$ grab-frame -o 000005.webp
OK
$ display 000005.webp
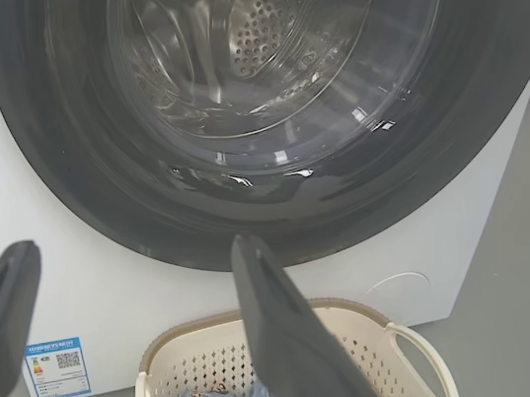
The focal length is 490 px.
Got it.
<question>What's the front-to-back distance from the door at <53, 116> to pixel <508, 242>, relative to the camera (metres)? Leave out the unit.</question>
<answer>0.605</answer>
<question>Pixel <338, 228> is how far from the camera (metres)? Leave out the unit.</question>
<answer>0.538</answer>
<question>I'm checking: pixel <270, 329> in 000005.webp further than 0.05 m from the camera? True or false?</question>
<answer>True.</answer>
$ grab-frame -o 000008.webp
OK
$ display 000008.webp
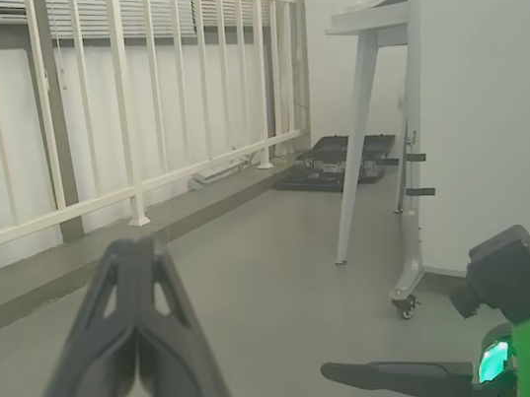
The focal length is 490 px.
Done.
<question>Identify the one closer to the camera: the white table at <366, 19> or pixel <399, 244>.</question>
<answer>white table at <366, 19></answer>
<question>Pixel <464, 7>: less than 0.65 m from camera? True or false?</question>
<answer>False.</answer>
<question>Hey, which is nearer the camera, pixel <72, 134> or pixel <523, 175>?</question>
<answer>pixel <523, 175></answer>
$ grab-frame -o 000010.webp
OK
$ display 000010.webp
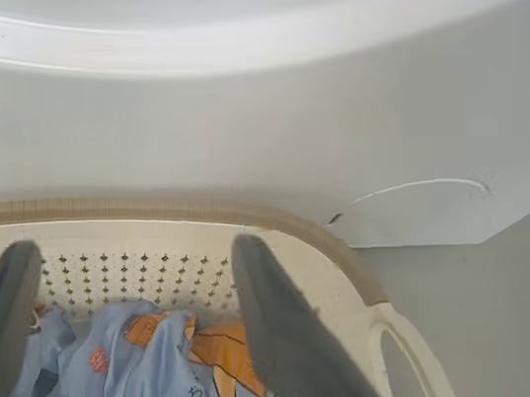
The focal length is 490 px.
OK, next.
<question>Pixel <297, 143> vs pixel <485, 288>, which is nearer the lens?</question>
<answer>pixel <297, 143></answer>
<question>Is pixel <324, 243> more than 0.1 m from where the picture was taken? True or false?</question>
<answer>True.</answer>
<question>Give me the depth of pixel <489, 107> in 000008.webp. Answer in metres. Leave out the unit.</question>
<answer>1.164</answer>
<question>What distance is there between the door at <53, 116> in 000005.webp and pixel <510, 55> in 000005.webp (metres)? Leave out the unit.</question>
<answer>0.410</answer>
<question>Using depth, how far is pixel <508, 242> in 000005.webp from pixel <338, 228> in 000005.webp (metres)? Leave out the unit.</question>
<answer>0.549</answer>
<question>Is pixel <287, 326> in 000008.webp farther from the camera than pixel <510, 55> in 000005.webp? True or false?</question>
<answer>True.</answer>
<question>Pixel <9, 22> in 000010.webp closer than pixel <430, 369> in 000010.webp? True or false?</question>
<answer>True.</answer>
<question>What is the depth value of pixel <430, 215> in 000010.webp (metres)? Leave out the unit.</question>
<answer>0.377</answer>
